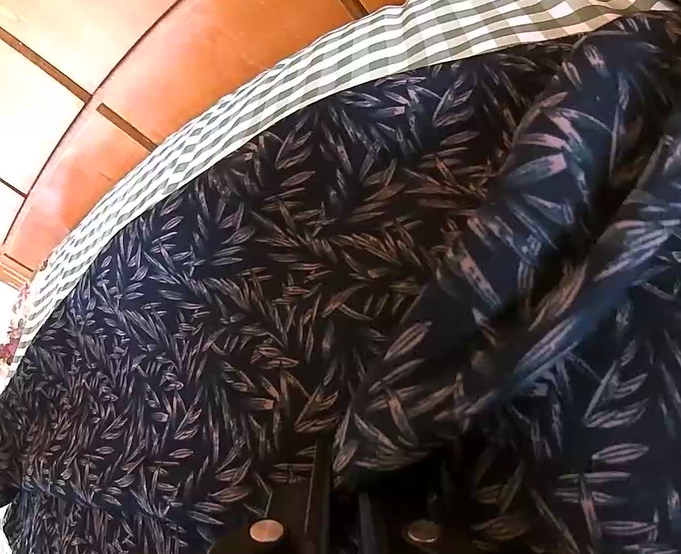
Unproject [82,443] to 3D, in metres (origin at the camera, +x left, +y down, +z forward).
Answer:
(0.139, 0.083, 0.177)

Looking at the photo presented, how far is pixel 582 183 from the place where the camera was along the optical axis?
81 millimetres

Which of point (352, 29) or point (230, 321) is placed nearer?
point (230, 321)

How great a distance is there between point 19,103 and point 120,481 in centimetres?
66.9

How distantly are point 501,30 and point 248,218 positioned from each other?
15.8cm

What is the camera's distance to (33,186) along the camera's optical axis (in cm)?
66.5

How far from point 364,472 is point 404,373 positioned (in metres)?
0.03

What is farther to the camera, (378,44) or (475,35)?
(378,44)

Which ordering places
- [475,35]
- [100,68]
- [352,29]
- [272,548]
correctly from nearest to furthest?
1. [272,548]
2. [475,35]
3. [352,29]
4. [100,68]

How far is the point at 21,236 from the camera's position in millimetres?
814

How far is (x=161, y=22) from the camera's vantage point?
0.40 m

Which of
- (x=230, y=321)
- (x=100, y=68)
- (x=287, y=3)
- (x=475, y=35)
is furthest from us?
(x=100, y=68)

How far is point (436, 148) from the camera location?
143 mm

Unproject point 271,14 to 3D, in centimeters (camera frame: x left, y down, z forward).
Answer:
(7.4, -30.1, 39.5)

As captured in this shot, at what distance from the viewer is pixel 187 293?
0.17m

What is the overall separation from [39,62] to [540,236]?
26.52 inches

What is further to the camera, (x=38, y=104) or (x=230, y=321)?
(x=38, y=104)

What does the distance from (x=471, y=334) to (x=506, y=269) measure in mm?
16

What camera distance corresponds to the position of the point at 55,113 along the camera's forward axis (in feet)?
1.69

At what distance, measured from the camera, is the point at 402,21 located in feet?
0.80

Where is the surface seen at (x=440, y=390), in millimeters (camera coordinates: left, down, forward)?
(-21, 23, 83)

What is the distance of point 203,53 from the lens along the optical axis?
443 mm

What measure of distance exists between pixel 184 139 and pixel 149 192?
0.07 m
